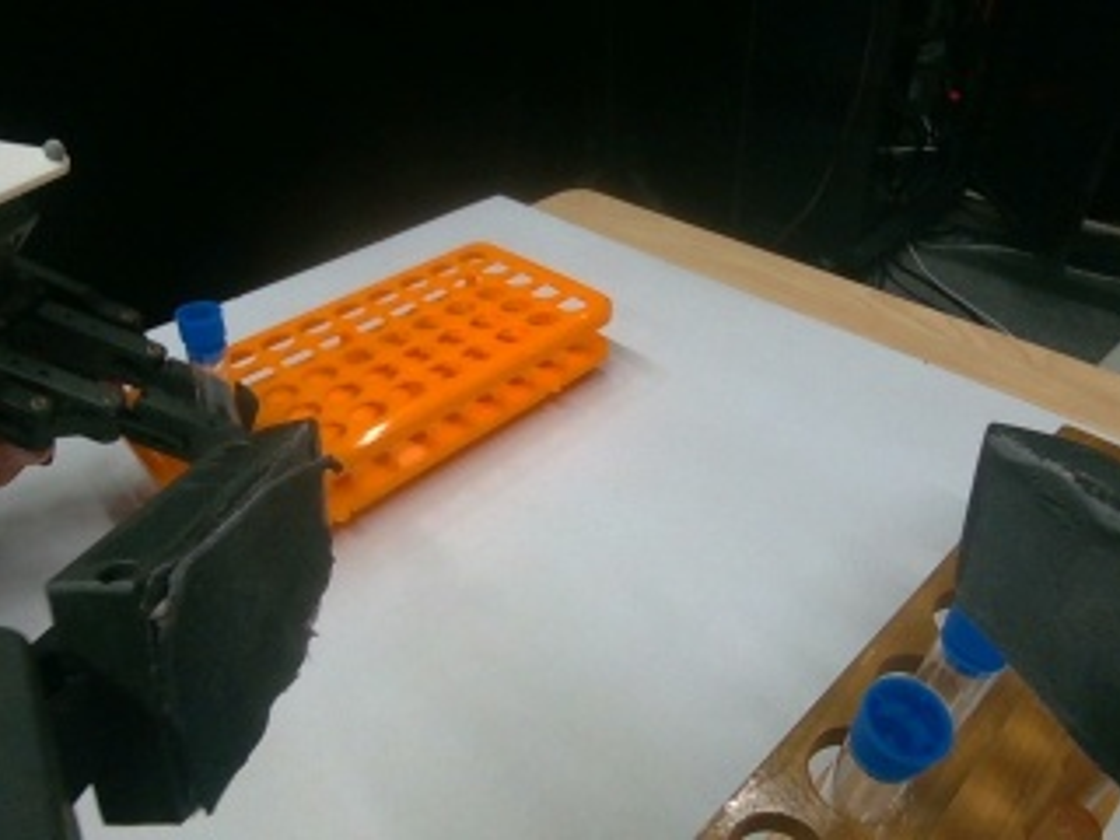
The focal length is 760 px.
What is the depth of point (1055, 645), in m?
0.08
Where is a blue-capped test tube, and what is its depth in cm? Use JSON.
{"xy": [197, 316], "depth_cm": 27.5}
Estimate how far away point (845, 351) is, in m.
0.46
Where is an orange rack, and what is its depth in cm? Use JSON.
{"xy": [425, 358], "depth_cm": 39.8}
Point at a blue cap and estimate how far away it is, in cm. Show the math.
Location: (904, 726)
Endpoints: (901, 677), (901, 782)
Size in pixels = 782 - 677 = 105 px
Real size ≈ 1.9 cm
Distance from the camera = focal length × real size / size in pixels = 760 × 1.9 / 105 = 13.8 cm
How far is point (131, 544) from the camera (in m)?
0.07
